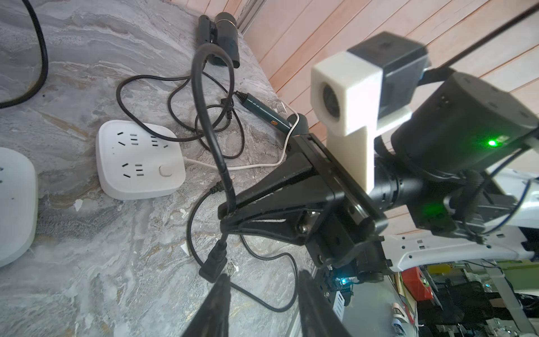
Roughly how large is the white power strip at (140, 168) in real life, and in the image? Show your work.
Actual span ≈ 9.7 cm
Edge pixels: (136, 124), (144, 198)
Span in pixels = √((144 - 136)² + (198 - 124)²) = 74 px
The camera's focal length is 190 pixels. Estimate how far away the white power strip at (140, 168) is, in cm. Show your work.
Depth = focal length × actual span / span in pixels = 190 × 9.7 / 74 = 24.9 cm
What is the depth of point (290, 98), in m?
0.726
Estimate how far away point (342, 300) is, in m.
0.468
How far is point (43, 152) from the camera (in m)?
0.206
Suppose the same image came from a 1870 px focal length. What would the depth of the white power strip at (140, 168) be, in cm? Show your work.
Depth = focal length × actual span / span in pixels = 1870 × 9.7 / 74 = 245.1 cm
